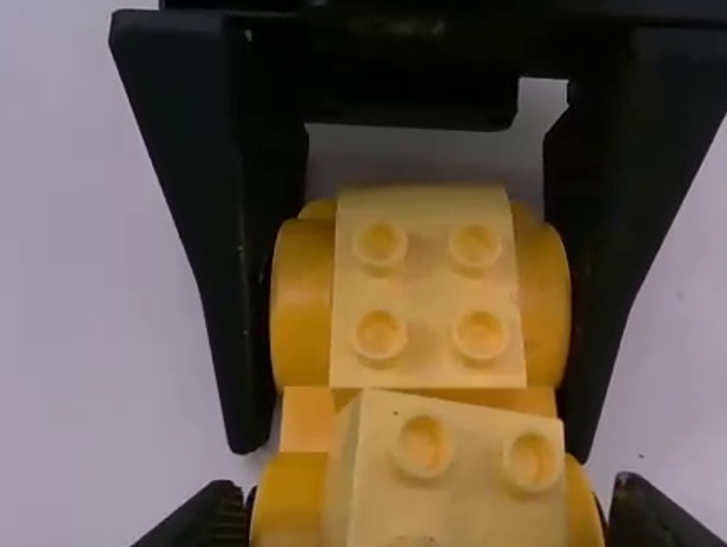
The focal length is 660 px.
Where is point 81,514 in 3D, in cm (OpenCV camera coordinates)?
(-5.5, 4.7, 13.3)

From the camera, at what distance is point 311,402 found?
116mm

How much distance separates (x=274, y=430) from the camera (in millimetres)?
138

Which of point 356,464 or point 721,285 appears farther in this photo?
point 721,285

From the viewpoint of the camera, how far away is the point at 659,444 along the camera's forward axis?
0.450ft

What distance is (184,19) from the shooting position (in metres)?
0.100

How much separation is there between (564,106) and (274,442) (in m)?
0.121

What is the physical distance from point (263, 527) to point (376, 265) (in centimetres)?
4.5

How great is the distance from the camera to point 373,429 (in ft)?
0.307

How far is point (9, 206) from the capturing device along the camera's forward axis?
0.168 metres

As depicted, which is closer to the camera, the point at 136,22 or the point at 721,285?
the point at 136,22

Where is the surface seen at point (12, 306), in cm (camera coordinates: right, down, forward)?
(-7.9, 0.8, 15.5)

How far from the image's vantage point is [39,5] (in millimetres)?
203

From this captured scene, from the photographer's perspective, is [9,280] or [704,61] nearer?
[704,61]

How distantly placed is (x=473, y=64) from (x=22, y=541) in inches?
4.97

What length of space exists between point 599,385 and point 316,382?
0.167ft

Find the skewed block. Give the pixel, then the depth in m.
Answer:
[453, 536], 0.088 m

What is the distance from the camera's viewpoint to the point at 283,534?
0.100 metres
